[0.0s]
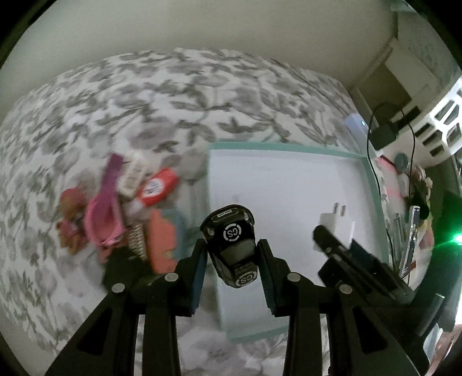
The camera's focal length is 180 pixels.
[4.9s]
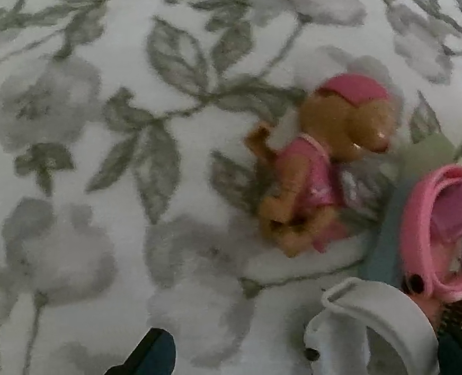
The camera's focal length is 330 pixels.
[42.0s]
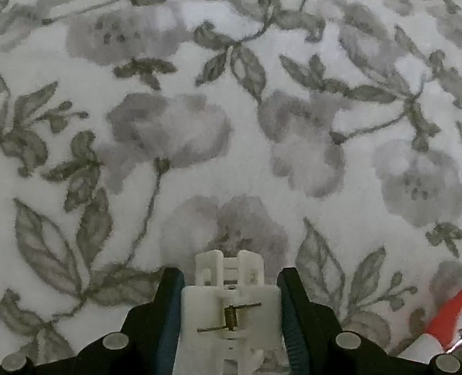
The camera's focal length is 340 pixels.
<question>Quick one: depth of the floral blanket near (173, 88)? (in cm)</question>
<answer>18.6 cm.</answer>
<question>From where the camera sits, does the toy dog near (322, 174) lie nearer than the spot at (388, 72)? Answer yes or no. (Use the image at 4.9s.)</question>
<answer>Yes.</answer>
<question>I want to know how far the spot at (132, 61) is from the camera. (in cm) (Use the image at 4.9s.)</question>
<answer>15.5 cm.</answer>
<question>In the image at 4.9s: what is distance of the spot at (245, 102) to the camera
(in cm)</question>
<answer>15.2 cm.</answer>
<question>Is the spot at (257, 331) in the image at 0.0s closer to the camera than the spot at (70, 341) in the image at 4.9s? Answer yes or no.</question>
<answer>No.</answer>
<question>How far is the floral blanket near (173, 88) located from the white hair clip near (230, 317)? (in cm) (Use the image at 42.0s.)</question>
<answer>13.1 cm.</answer>
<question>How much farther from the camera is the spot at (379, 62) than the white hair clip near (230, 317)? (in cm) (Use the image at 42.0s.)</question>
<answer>10.5 cm.</answer>
